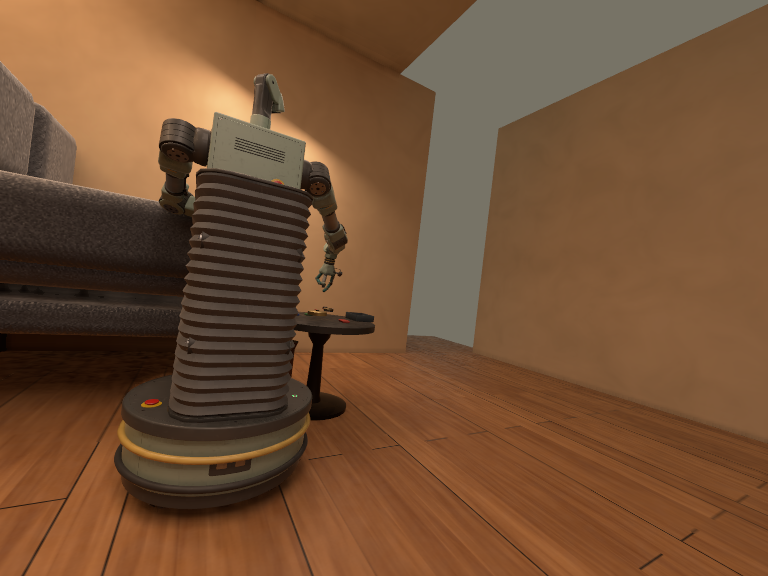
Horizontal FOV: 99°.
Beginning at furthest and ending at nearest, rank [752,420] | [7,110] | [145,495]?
[752,420] → [7,110] → [145,495]

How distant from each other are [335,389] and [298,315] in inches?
23.32

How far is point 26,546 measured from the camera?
0.706m

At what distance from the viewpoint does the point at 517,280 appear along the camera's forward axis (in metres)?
3.569

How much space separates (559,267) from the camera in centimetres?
317.0

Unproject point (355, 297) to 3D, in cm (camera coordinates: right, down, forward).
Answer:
(-27.3, 9.1, 313.2)

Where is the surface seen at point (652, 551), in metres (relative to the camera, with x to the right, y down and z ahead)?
(0.753, 0.739, 0.918)

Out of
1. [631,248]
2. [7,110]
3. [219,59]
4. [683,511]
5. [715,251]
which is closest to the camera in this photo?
[683,511]

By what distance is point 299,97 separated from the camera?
2.774 m

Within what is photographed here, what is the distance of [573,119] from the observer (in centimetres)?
320.4

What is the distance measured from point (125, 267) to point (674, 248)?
132.46 inches

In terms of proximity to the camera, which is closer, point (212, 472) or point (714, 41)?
point (212, 472)

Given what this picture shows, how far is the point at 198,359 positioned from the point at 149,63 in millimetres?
2528

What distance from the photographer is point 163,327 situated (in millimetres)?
1394

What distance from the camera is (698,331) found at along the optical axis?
7.396 feet

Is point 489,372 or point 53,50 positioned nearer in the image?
point 53,50

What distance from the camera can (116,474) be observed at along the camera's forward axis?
38.43 inches

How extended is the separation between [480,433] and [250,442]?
1135mm

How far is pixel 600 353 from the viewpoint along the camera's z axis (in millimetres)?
2775

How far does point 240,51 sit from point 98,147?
124.8cm

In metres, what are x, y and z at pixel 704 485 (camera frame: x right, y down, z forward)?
(1.308, 0.806, 1.336)

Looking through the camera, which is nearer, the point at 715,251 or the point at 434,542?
the point at 434,542

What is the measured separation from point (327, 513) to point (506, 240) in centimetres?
344.7
